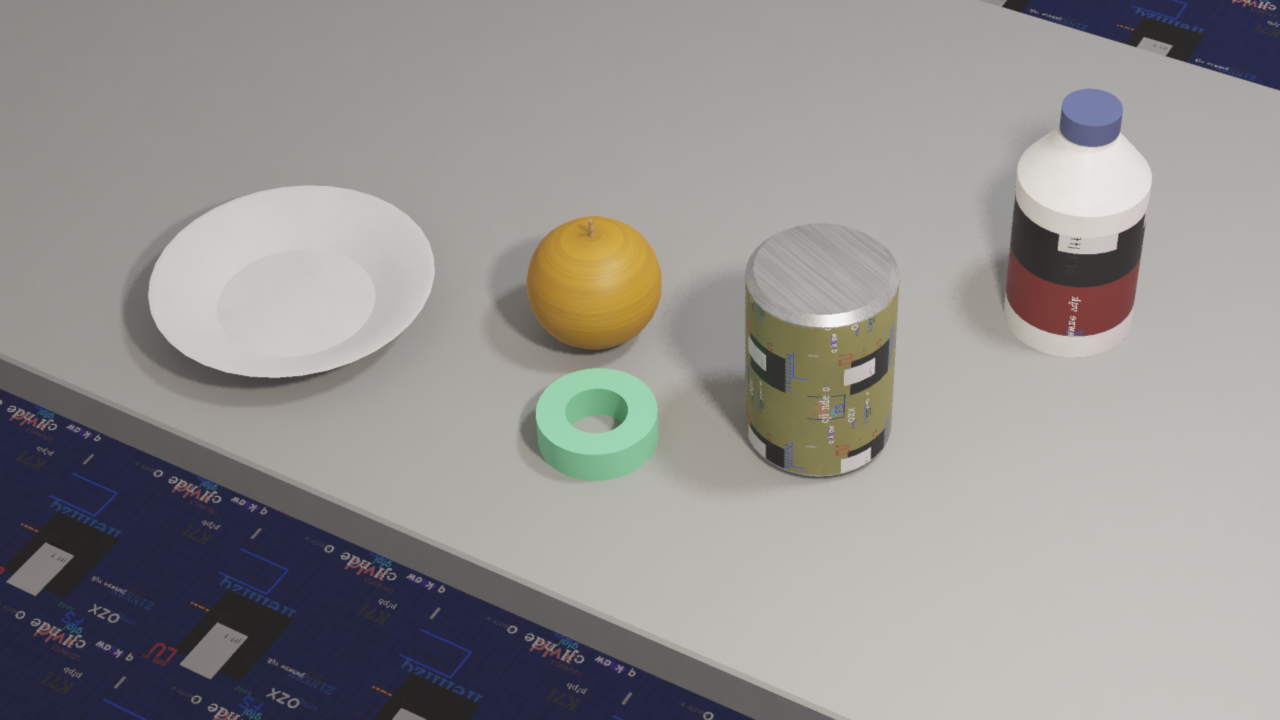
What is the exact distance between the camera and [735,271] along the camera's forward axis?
53.32 inches

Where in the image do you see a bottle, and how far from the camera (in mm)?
(1077,231), 1238 mm

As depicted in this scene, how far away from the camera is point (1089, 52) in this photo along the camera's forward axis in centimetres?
148.5

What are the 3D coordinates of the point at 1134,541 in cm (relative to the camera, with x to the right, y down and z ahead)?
(24.0, 8.8, 120.5)

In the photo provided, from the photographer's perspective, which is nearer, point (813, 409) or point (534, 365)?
point (813, 409)

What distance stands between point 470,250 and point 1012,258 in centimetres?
30.0

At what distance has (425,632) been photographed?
2.208m

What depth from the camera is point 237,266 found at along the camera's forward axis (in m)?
1.362

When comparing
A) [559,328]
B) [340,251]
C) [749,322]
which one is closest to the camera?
[749,322]

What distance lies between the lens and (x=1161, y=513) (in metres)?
1.217

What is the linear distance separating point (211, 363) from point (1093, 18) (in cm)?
175.7

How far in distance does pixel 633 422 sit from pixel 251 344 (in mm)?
219

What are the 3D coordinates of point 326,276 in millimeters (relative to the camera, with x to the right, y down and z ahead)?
(-171, -46, 1356)

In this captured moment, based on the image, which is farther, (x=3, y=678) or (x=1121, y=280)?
(x=3, y=678)

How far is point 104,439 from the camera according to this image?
2.394 m

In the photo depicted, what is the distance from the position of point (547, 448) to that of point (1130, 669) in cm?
30.7

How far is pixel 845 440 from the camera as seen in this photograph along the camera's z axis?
122.1 centimetres

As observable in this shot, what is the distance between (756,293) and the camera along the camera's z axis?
118.2 cm

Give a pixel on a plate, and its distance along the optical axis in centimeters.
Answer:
(291, 281), 135.4 centimeters
